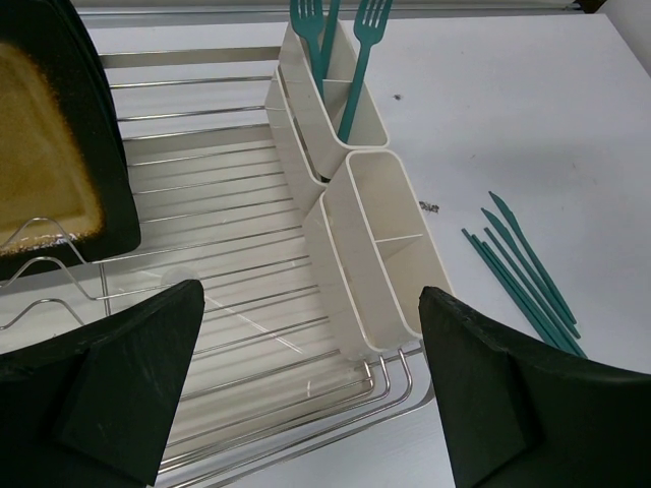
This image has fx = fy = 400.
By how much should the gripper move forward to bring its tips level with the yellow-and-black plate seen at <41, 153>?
11.1 centimetres
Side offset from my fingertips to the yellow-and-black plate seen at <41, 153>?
Left 16.6 centimetres
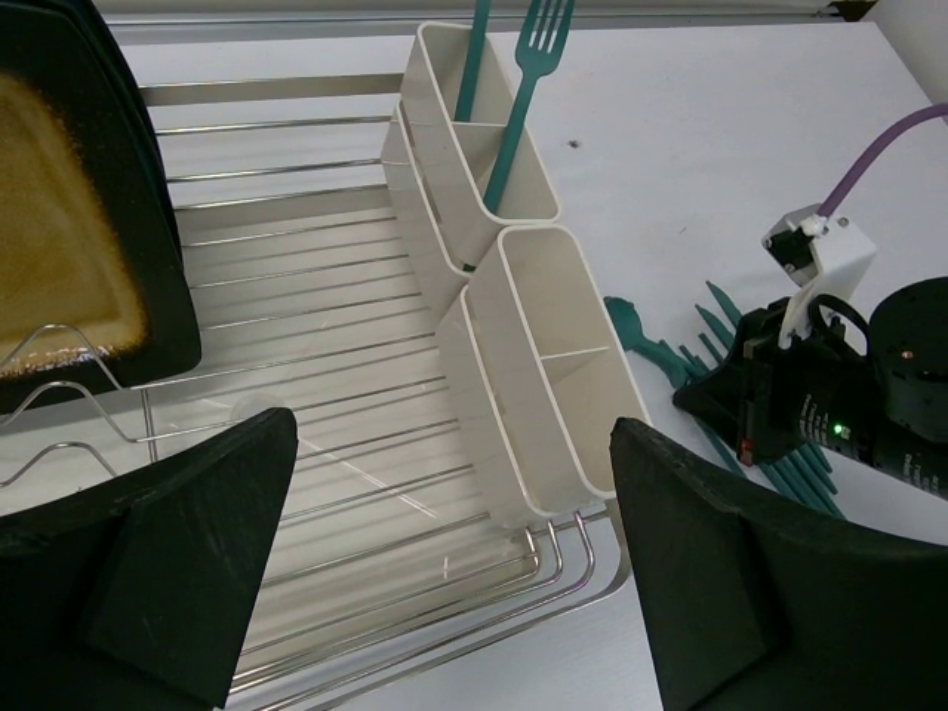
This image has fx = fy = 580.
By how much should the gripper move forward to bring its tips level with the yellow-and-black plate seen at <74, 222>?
11.2 centimetres
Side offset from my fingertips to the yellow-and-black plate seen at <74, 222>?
Left 16.1 centimetres
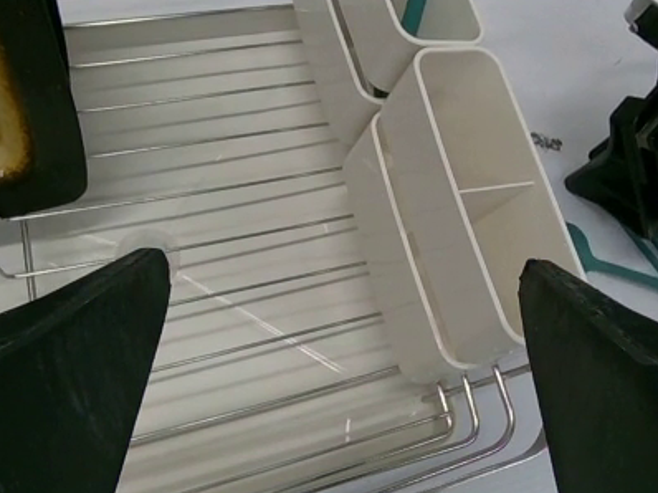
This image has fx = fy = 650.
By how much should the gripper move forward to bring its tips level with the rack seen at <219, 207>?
16.3 centimetres
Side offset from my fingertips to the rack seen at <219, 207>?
Left 8.5 centimetres
